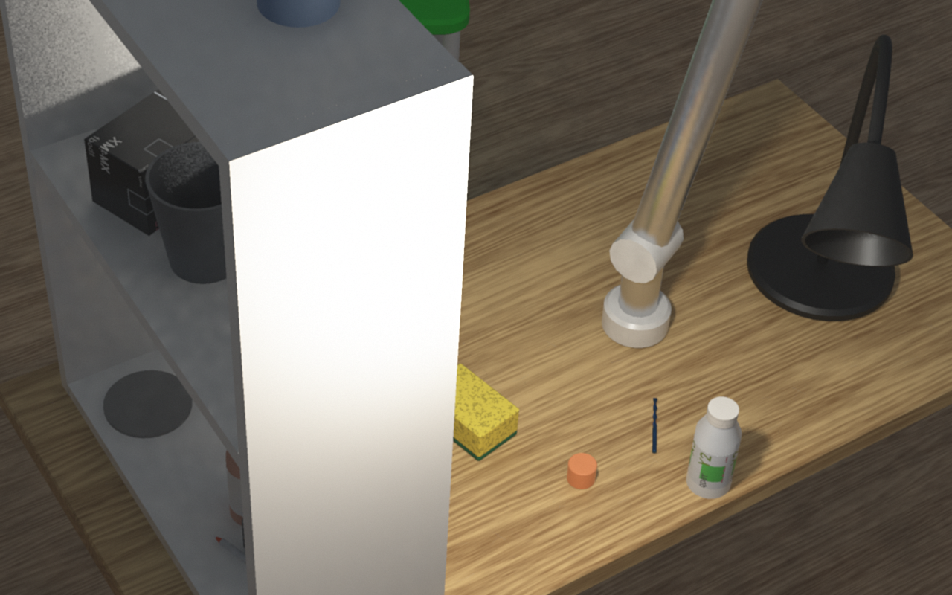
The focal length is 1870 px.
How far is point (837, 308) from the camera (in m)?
2.045
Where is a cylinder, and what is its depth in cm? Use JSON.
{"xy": [581, 471], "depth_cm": 185.8}
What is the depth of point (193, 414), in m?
1.896
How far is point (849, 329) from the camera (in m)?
2.049
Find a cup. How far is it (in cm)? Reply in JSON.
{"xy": [189, 227], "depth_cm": 152.7}
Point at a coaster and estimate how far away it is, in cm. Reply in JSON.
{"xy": [147, 404], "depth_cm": 189.8}
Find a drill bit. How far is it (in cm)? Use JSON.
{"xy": [654, 427], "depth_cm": 192.8}
